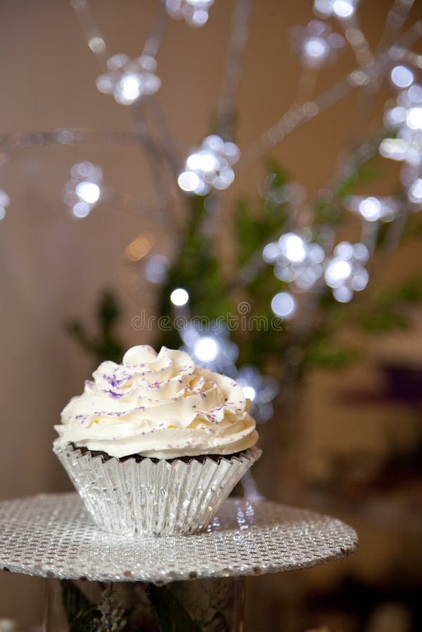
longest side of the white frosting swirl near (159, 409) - 6.4cm
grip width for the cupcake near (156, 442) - 6.7cm
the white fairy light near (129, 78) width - 3.3cm
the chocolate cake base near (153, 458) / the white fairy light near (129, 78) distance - 28.8cm
